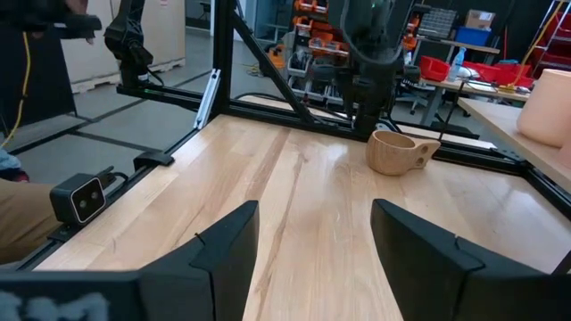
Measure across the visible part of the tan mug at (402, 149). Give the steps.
True size ≈ 8.5 cm
Edge pixels: (397, 175), (405, 135)
Size in the image = √((405 − 397)² + (175 − 135)²) = 41 px
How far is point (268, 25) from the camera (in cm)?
532.1
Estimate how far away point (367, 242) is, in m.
0.389
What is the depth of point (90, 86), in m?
3.022
